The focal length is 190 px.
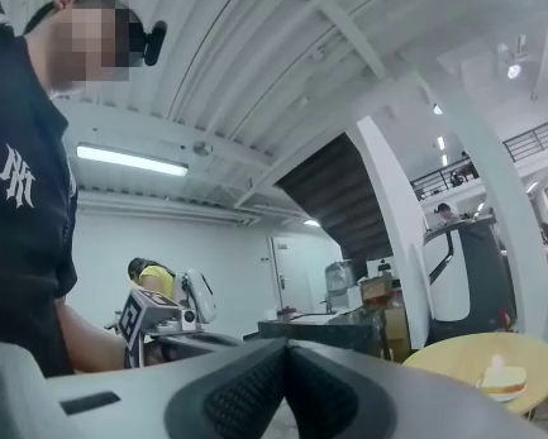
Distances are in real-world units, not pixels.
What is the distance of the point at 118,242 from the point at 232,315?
2254 millimetres

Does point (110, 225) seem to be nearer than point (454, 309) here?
No

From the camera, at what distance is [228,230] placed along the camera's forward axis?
12.344 ft

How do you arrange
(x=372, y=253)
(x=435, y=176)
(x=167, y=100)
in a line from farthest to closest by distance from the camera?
(x=435, y=176), (x=372, y=253), (x=167, y=100)

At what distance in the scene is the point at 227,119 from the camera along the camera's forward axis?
6.389 feet

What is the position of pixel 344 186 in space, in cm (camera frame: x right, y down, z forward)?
(101.6, -49.2, 267.3)

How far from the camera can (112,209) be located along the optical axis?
2535mm

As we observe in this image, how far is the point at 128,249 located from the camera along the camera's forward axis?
2.605 m

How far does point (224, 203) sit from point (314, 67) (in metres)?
2.690

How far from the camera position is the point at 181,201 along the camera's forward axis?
3.257m

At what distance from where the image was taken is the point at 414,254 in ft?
5.172

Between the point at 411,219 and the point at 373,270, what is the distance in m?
0.801

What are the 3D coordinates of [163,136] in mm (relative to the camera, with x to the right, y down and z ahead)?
(-1121, -874, 1788)

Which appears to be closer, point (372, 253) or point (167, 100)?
point (167, 100)

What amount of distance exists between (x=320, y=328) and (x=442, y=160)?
8120 millimetres

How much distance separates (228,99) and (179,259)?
2541 millimetres

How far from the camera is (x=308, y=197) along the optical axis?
3.061m

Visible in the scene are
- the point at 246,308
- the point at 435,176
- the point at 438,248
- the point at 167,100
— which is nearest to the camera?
the point at 438,248

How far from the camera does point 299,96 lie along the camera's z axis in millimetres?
1787

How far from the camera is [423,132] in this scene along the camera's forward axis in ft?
16.760

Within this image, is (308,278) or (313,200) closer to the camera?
(313,200)

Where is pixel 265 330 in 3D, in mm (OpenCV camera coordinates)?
(-88, 976, 1513)

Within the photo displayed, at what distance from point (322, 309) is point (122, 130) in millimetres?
4964
